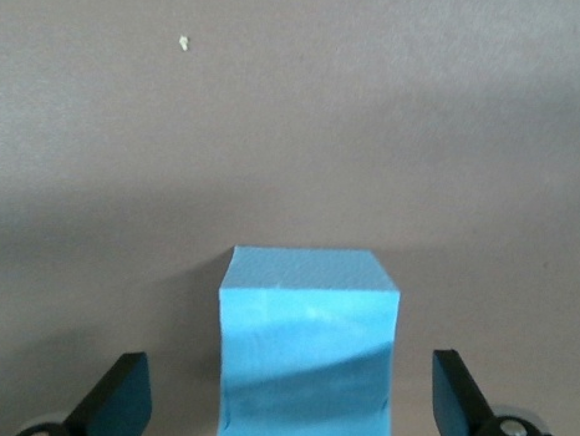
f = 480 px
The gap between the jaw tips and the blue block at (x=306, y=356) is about 1.6 cm.
